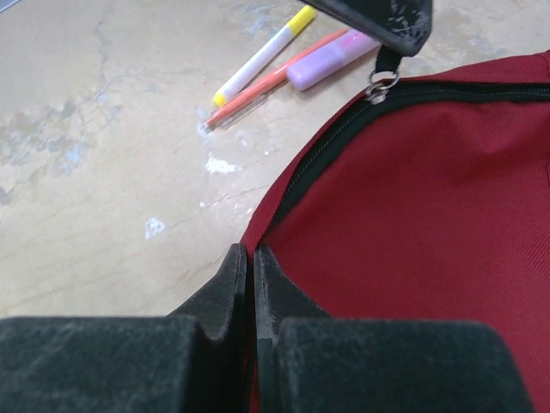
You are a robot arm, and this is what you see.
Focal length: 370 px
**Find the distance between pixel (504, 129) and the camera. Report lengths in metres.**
0.214

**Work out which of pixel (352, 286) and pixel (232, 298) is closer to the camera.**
pixel (232, 298)

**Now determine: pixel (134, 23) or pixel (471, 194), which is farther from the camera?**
pixel (134, 23)

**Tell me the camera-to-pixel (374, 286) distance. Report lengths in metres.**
0.209

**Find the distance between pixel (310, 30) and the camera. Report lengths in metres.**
0.333

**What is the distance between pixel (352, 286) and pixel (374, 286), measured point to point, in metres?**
0.013

